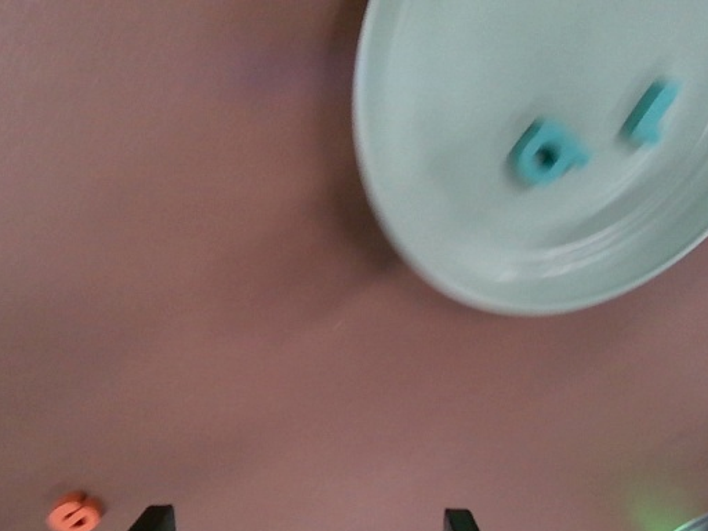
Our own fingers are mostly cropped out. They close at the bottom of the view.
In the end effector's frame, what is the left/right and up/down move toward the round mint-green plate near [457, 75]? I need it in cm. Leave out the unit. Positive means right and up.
5.6, 15.8
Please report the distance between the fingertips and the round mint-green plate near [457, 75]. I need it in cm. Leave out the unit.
18.2
